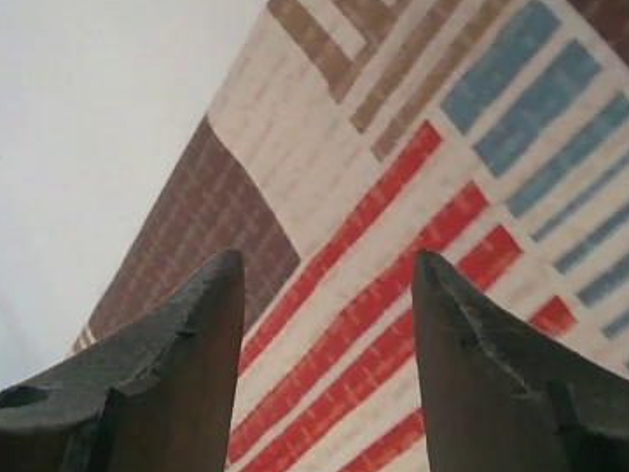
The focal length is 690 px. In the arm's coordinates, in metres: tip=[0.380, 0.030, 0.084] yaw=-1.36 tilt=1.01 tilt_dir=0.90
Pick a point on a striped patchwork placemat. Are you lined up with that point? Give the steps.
Striped patchwork placemat: pixel (493, 74)
Where the gripper would land if lowered straight down: (513, 200)
Error right in the image: about -0.009 m
Error up in the image: about 0.038 m
Image right, in the arm's axes = (cos(yaw), sin(yaw)) = (cos(-1.36), sin(-1.36)) = (0.209, -0.978)
Image up, in the arm's axes = (-sin(yaw), cos(yaw)) = (0.978, 0.209)
Move = error right * image right + error up * image up = -0.009 * (0.209, -0.978) + 0.038 * (0.978, 0.209) = (0.035, 0.017) m
Goal = tip + move = (0.380, 0.030) + (0.035, 0.017) = (0.415, 0.047) m
Length of the move = sqrt(0.035^2 + 0.017^2) = 0.039 m
Lined up (within 0.02 m)? 0.039 >= 0.02, so no
